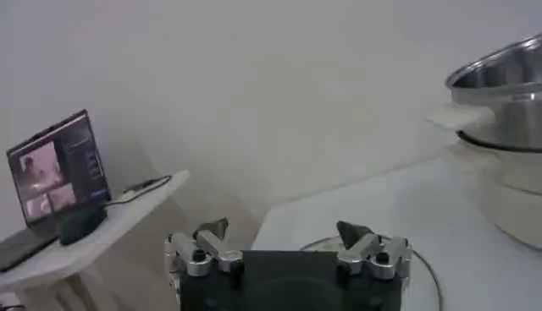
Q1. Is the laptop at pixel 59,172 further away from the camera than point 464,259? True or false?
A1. True

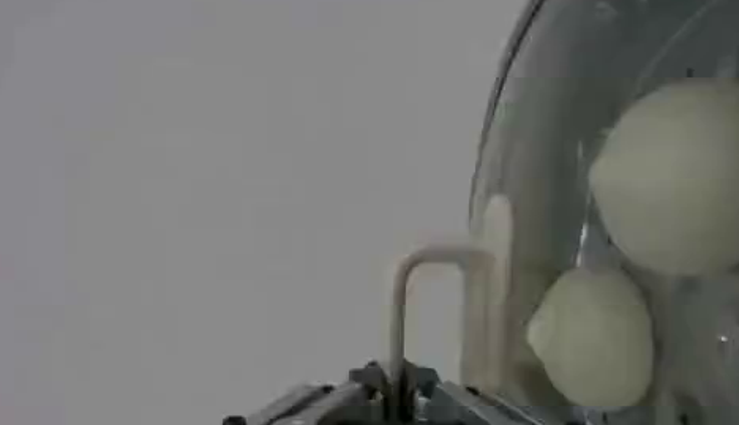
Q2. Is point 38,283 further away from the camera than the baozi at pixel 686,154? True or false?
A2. True

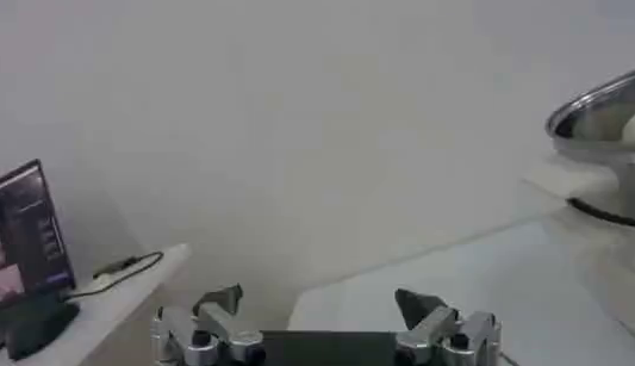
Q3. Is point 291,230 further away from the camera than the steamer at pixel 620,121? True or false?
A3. True

